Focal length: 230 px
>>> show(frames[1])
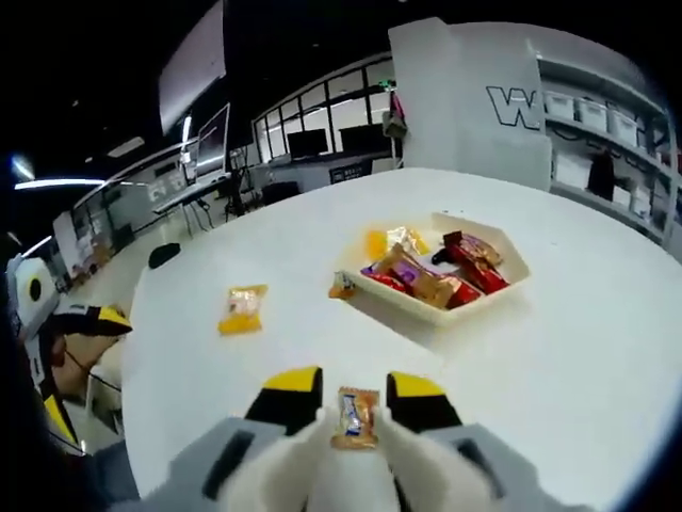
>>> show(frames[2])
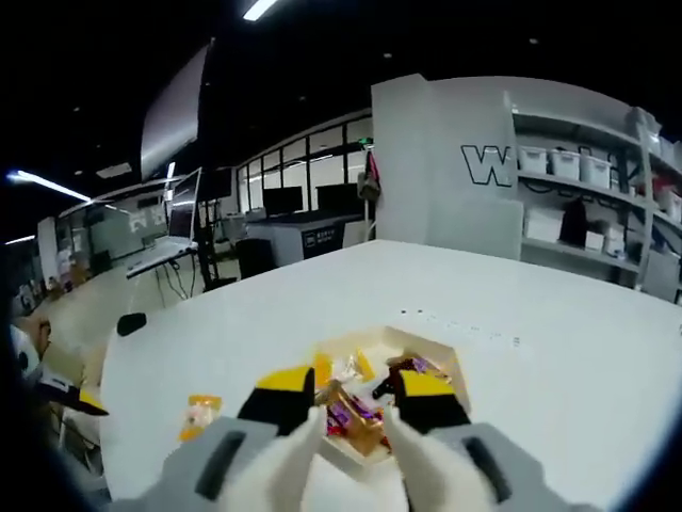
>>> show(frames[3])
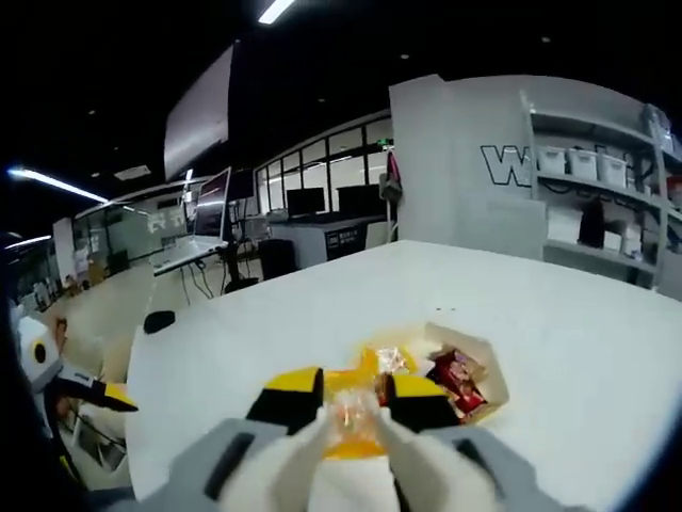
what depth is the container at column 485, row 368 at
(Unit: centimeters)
Relative to the camera, the container at column 485, row 368 sits at a depth of 24cm.

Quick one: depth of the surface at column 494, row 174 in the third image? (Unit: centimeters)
The camera sees the surface at column 494, row 174 in the third image at a depth of 189cm.

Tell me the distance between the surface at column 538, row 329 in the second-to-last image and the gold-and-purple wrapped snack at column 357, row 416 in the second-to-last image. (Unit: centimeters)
Straight-line distance, the surface at column 538, row 329 in the second-to-last image to the gold-and-purple wrapped snack at column 357, row 416 in the second-to-last image: 39cm.

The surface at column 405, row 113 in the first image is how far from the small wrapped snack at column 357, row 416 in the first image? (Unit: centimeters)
From the small wrapped snack at column 357, row 416 in the first image to the surface at column 405, row 113 in the first image it is 276cm.

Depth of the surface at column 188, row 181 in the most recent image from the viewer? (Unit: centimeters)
In camera coordinates, the surface at column 188, row 181 in the most recent image has a depth of 486cm.

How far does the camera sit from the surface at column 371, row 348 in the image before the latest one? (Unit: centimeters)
The depth at the surface at column 371, row 348 in the image before the latest one is 32cm.

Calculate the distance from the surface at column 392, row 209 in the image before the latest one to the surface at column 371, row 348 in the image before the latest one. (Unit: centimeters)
The vector from the surface at column 392, row 209 in the image before the latest one to the surface at column 371, row 348 in the image before the latest one has a length of 238cm.

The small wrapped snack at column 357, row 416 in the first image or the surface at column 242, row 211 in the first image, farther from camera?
Seen from the camera, of the small wrapped snack at column 357, row 416 in the first image and the surface at column 242, row 211 in the first image the further one is the surface at column 242, row 211 in the first image.

